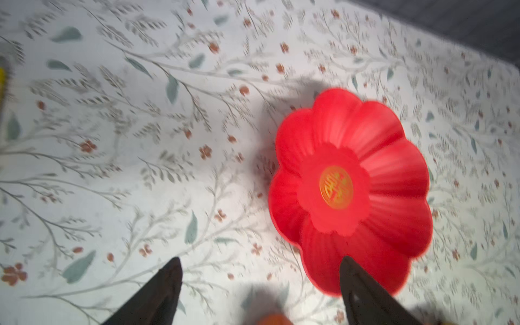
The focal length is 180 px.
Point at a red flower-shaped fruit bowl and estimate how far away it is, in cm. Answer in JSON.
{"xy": [351, 183], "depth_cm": 28.9}
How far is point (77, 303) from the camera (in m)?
0.180
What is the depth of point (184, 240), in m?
0.215
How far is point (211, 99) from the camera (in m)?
0.256
